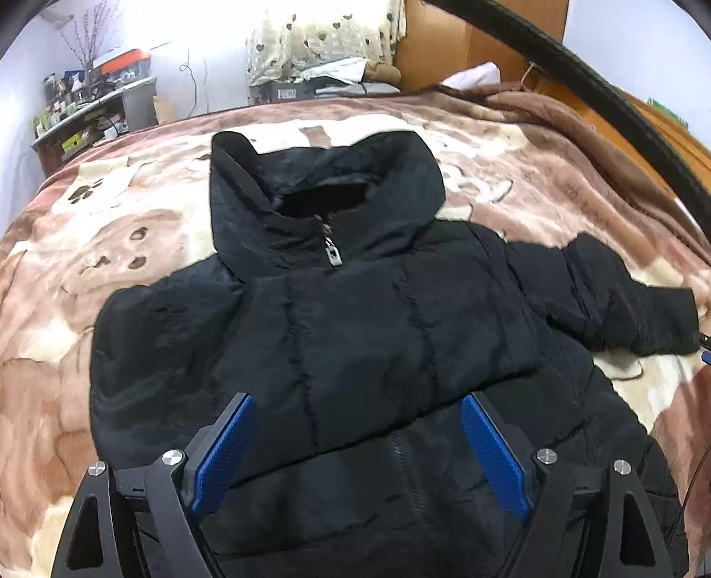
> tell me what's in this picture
a dark padded jacket is spread out on a bed with a brown and cream patterned blanket, with two gripper fingers reaching in from the bottom.
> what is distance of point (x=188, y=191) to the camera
466 mm.
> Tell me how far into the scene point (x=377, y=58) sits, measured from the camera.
1330 mm.
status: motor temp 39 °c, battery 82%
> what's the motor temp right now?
39 °c
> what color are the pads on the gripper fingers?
the pads on the gripper fingers are blue.
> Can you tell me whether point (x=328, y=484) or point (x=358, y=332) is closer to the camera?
Point (x=328, y=484).
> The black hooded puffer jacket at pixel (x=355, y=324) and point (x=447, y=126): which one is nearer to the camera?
The black hooded puffer jacket at pixel (x=355, y=324).
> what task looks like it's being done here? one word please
folding
